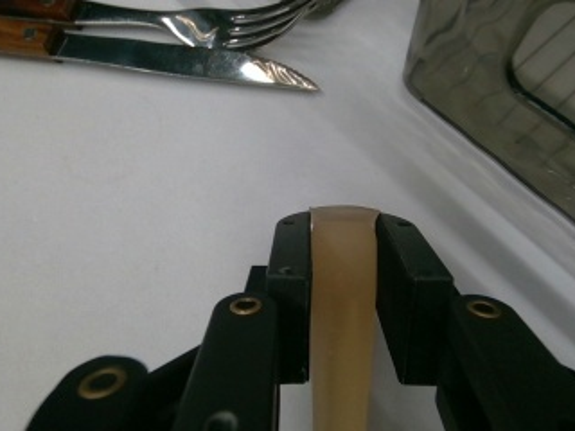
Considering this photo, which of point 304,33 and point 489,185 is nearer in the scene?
point 489,185

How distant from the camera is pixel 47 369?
12.2 centimetres

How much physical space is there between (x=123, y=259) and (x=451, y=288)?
0.105 m

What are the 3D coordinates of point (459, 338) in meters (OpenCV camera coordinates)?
(0.028, 0.020, 0.061)

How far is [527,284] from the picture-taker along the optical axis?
0.378 feet

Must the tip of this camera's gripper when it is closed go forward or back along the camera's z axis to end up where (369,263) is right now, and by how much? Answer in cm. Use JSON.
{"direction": "back", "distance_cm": 2.6}

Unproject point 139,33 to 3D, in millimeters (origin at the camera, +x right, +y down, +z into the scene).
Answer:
(-62, -76, 165)

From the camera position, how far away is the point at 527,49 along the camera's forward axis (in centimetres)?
9.4

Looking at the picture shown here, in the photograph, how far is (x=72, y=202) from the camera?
0.464ft

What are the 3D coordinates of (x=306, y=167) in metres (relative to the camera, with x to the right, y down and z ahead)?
(0.007, -0.017, 0.137)

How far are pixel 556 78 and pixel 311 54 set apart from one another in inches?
3.43

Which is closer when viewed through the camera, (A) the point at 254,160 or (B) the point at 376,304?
(B) the point at 376,304

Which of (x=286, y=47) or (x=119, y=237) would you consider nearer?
(x=119, y=237)

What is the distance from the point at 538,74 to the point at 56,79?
17.2cm

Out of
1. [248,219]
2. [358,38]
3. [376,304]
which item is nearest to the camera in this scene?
[376,304]

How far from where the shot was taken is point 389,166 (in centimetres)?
13.4

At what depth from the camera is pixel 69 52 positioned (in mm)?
158

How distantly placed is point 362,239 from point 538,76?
64 mm

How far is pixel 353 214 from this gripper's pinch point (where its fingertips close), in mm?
17

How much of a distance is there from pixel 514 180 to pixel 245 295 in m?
0.104

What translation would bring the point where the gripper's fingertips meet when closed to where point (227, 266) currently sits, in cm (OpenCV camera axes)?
(-3.3, 1.0, 1.5)

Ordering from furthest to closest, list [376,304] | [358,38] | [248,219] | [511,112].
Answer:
[358,38]
[248,219]
[511,112]
[376,304]

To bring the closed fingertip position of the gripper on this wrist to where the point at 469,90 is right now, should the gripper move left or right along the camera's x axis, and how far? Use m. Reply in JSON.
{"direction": "right", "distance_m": 0.043}

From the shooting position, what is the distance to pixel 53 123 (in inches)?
6.09

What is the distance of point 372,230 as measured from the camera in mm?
91

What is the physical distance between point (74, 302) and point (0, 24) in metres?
0.120

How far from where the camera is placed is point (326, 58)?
151mm
